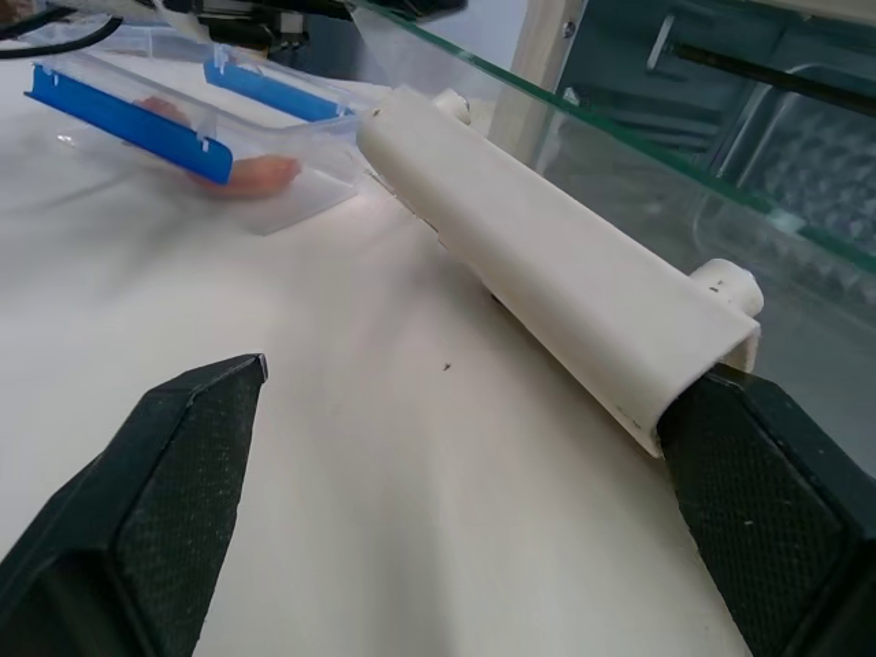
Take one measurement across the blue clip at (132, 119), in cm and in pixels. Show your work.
True span ~ 2.0 cm
Opposite edges: (123, 140), (139, 107)
Span in pixels = sqrt((139 - 123)**2 + (140 - 107)**2) = 37 px
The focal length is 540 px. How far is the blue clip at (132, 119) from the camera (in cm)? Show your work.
Depth = focal length * true span / span in pixels = 540 * 2.0 / 37 = 29.2 cm
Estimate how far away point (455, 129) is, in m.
0.142
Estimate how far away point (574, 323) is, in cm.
10.1
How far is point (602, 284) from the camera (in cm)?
10.1
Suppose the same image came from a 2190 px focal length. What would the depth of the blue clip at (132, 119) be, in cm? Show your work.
Depth = focal length * true span / span in pixels = 2190 * 2.0 / 37 = 118.4 cm
